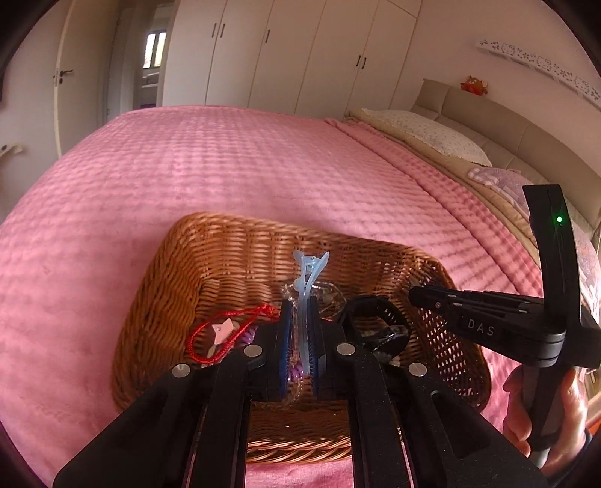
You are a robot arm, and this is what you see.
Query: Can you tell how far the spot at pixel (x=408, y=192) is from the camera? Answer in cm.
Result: 57.7
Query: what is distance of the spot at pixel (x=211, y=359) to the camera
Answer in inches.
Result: 5.7
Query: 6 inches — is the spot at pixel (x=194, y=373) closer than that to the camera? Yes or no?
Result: yes
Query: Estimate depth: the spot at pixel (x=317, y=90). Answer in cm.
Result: 164.0
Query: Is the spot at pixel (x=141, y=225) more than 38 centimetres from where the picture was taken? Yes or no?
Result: no
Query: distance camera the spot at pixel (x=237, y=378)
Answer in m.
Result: 0.064
